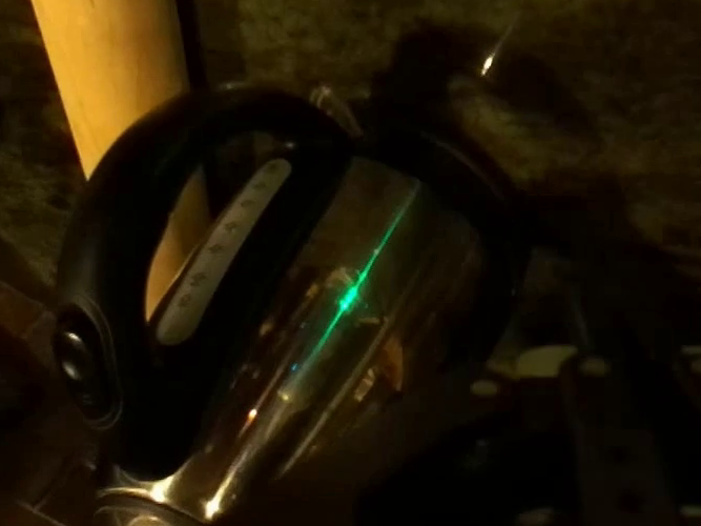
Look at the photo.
Operator: Point to the glossy dark oval button. It may not be in the frame, in which case answer "not visible".
Robot: (x=79, y=360)
Operator: Range to the surface at (x=9, y=314)? Spell it out.
Robot: seven hundred twelve millimetres
Operator: dist the surface at (x=419, y=182) to the surface at (x=480, y=146)? Spell it out.
Robot: forty-five millimetres
